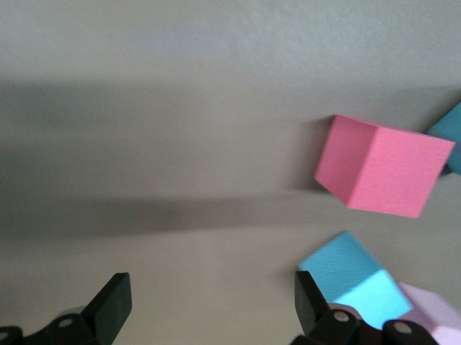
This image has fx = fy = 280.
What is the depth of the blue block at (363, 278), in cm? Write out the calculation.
Real size ≈ 4.8 cm
Edges: (335, 303), (379, 265)
Size in pixels = √((379 − 335)² + (303 − 265)²) = 58 px
Distance = focal length × real size ÷ size in pixels = 280 × 4.8 ÷ 58 = 23.2 cm
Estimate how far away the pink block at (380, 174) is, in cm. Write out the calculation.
Real size ≈ 6.0 cm
Edges: (372, 210), (392, 127)
Size in pixels = √((392 − 372)² + (210 − 127)²) = 85 px
Distance = focal length × real size ÷ size in pixels = 280 × 6.0 ÷ 85 = 19.8 cm
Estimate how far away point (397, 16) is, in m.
0.209
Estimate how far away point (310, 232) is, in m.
0.270
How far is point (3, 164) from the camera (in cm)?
21.3
